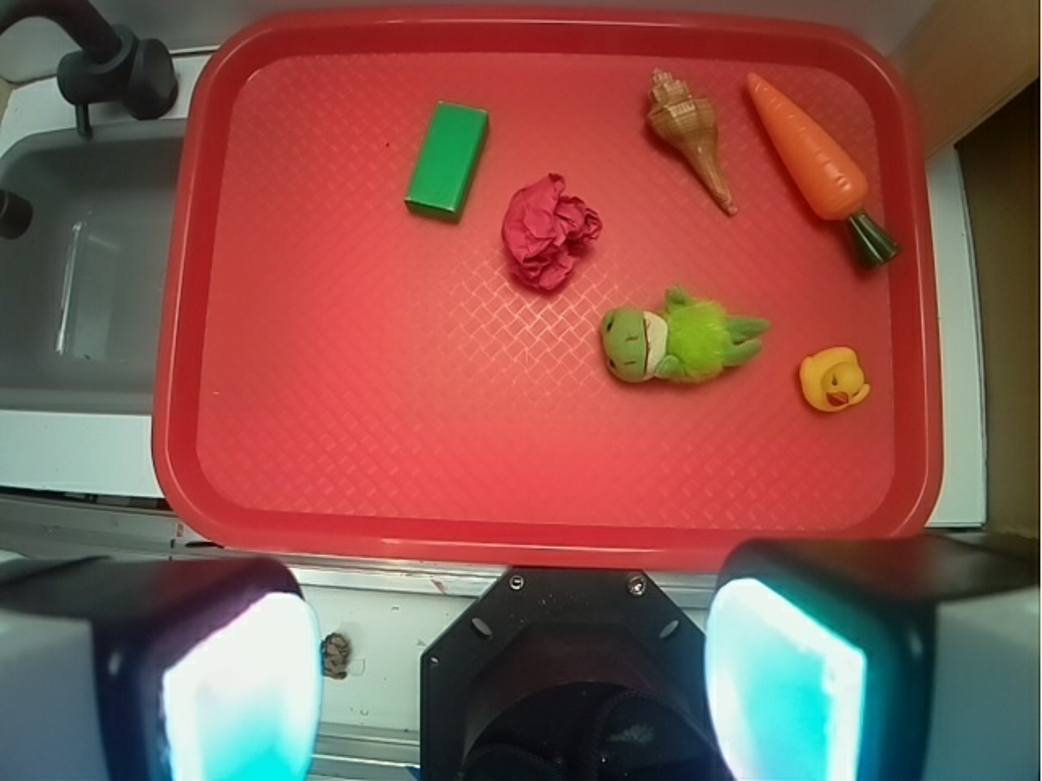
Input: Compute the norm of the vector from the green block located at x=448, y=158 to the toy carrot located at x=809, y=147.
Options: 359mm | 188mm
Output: 188mm
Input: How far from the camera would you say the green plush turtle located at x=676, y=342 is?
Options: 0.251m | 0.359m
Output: 0.251m
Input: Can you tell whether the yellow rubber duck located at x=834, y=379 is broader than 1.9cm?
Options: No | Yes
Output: Yes
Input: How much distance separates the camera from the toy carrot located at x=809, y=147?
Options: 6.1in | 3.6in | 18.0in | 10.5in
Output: 10.5in
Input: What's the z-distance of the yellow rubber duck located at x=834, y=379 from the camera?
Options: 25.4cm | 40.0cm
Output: 25.4cm
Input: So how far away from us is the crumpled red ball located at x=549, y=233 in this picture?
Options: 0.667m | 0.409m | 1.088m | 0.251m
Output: 0.251m
